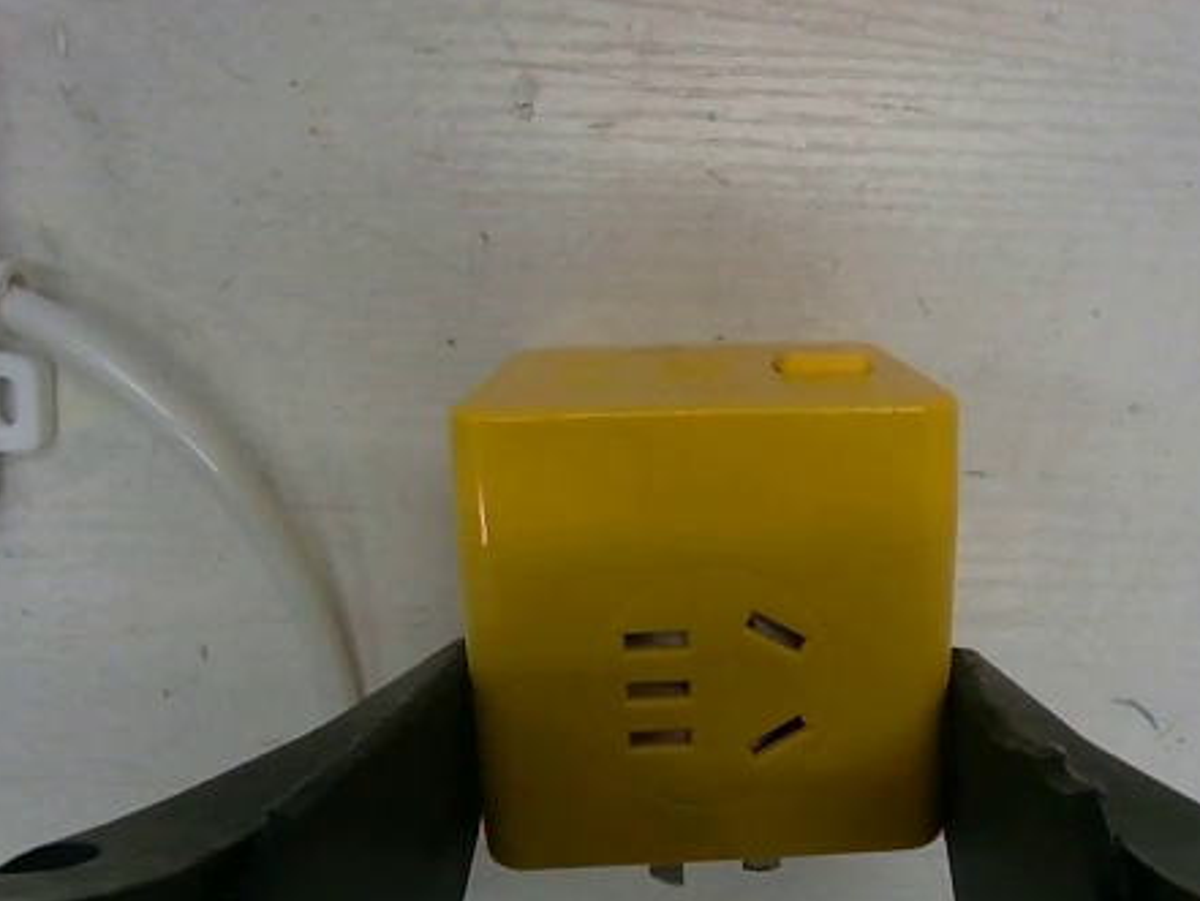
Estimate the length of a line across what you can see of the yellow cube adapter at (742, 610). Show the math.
Real size ≈ 5.7 cm
Endpoints: (467, 617), (954, 605)
Size in the image = sqrt((954 - 467)^2 + (617 - 605)^2) = 487 px
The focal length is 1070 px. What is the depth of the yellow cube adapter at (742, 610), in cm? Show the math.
Depth = focal length * real size / size in the image = 1070 * 5.7 / 487 = 12.5 cm
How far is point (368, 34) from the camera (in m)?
0.156
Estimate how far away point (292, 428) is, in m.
0.172
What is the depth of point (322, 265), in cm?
16.6
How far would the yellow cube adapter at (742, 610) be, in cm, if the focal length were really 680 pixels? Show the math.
Depth = focal length * real size / size in the image = 680 * 5.7 / 487 = 8.0 cm
